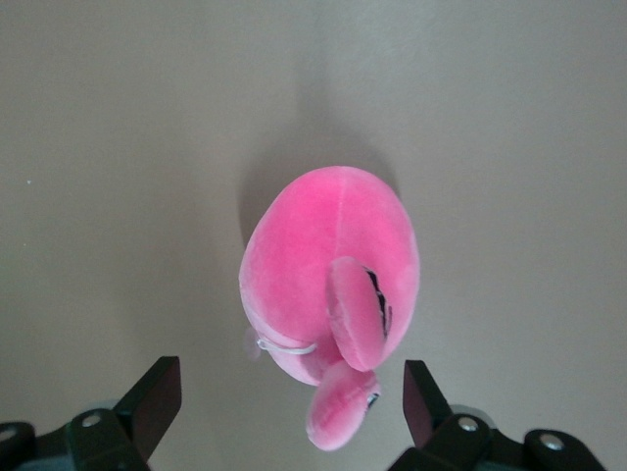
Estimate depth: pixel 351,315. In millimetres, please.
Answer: 199
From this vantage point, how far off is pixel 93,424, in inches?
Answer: 4.0
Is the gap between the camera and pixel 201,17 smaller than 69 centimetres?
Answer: Yes
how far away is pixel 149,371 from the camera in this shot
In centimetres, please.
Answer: 13.5
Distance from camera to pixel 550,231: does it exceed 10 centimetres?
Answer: Yes
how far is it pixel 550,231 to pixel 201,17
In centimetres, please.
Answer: 35.9
